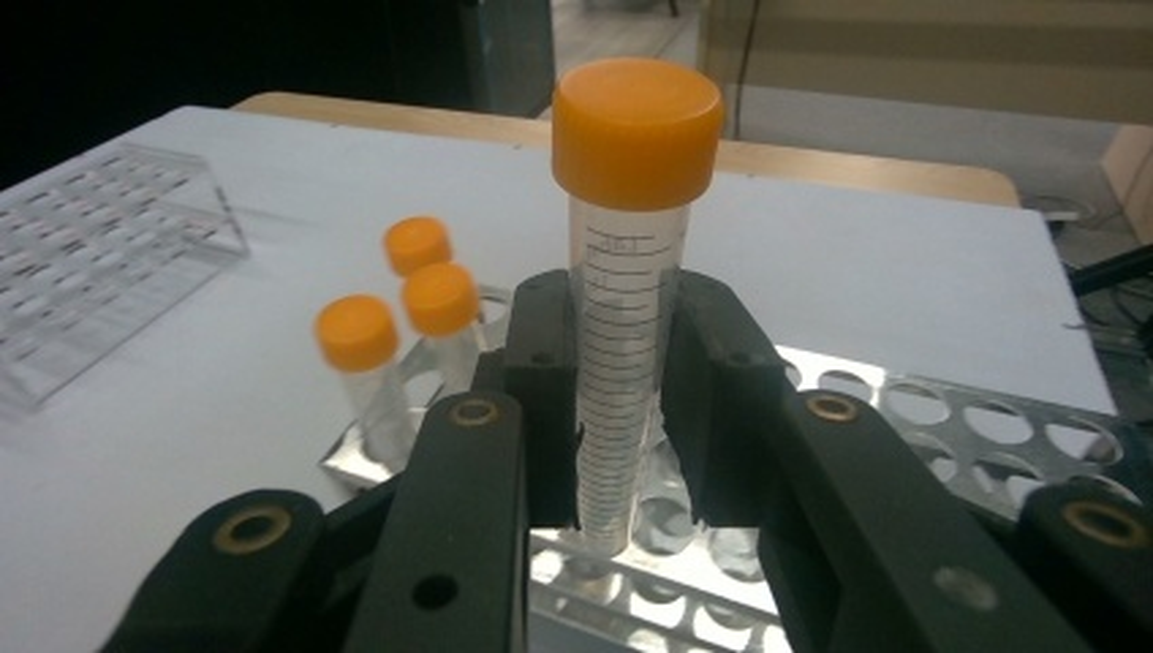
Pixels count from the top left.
In a mirror-image copy of this picture, where would the orange-capped tube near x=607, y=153 be relative to the orange cap near x=357, y=341: right or left?
left
If the orange cap near x=357, y=341 is nudged a bit to the right in the camera view, does the horizontal gap between it and the orange-capped tube shrink?
yes
Is the claim 'the orange-capped tube is nearer the camera than the orange cap near x=357, y=341' true?
yes
